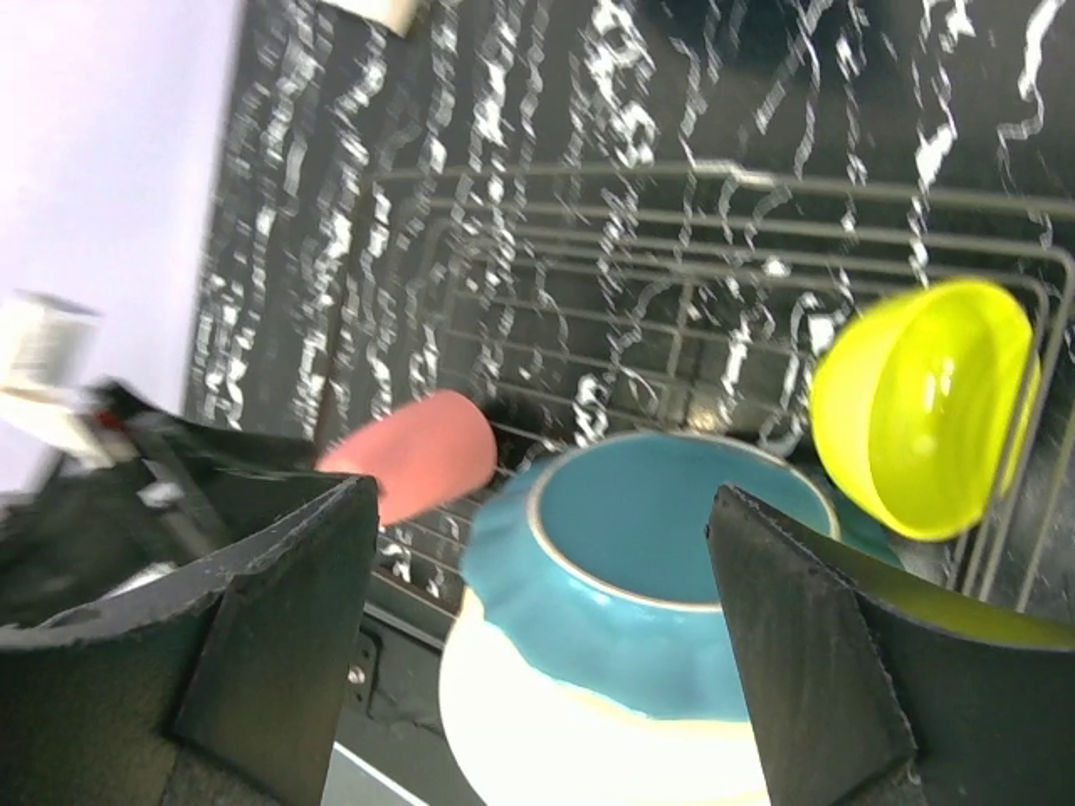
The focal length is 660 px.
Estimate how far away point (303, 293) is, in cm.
64.9
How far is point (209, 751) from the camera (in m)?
0.08
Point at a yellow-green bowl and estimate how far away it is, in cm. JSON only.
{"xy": [921, 403], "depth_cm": 31.2}
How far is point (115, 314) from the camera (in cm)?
70.3
